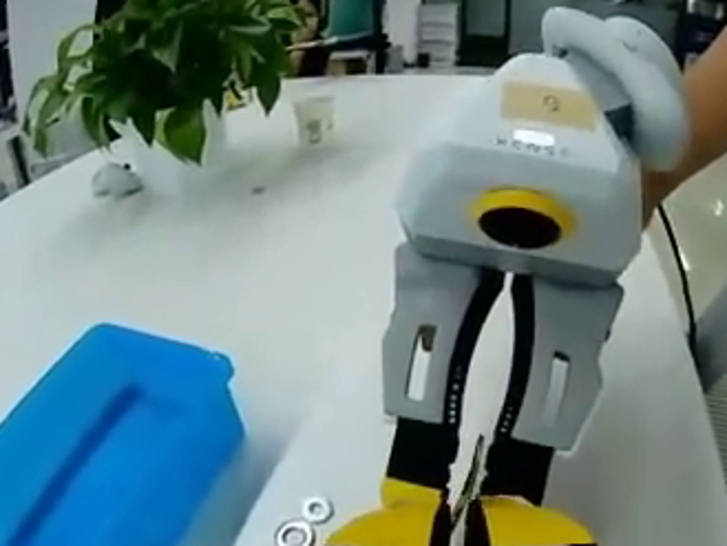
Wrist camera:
Prompt: camera to the point at 414,43 distance pls
In cm, please.
Response: Roughly 588.1 cm

Prompt: is the point at 62,222 behind the point at 445,98 depth-wise
Response: Nope

Prompt: Depth-wise, how much farther is the point at 409,27 than the point at 626,257? In cm, please.
Response: Roughly 566.2 cm

Prompt: Please estimate how far the point at 62,222 lies from the point at 626,257. In cm, please.
Response: Roughly 74.0 cm

Prompt: Quick one: depth of the point at 160,142? In cm, please.
Response: Roughly 52.3 cm

Prompt: how far away is the point at 509,489 from the camera in this shot
In cm, please.
Response: Roughly 13.6 cm

Prompt: How far is the point at 509,489 to the point at 445,98? In cm, please.
Response: Roughly 114.2 cm

